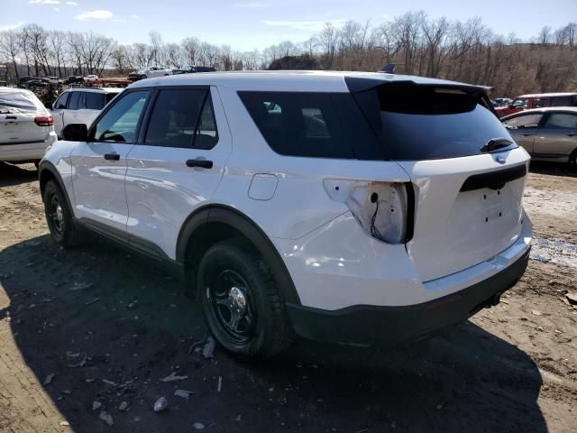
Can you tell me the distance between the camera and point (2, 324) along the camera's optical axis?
3439 millimetres

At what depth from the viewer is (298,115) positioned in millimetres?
2492

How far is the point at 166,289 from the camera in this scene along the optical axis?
4039mm

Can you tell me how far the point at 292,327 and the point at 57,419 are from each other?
1408 millimetres

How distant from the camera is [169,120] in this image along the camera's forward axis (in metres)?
3.32

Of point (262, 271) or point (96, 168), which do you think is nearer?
point (262, 271)

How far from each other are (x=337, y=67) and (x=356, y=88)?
7463cm

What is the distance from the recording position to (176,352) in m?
3.05

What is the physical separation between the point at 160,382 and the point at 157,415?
0.29 metres

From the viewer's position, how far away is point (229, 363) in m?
2.92

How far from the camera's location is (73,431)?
2352 millimetres

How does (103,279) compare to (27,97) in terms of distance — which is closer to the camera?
(103,279)

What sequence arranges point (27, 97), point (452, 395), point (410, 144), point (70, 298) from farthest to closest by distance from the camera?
point (27, 97) → point (70, 298) → point (452, 395) → point (410, 144)

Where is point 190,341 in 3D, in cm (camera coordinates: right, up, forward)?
(-71, -91, 318)

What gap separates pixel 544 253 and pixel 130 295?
4.38 metres

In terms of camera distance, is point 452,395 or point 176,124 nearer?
point 452,395

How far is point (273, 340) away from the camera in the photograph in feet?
8.57

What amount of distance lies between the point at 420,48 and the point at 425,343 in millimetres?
76622

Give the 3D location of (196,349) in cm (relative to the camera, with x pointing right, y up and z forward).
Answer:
(-64, -93, 307)

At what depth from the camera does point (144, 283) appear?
4.14m

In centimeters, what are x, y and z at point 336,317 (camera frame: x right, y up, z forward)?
(24, -51, 221)

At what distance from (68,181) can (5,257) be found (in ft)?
4.02

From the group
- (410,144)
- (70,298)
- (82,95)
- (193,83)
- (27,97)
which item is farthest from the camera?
(82,95)
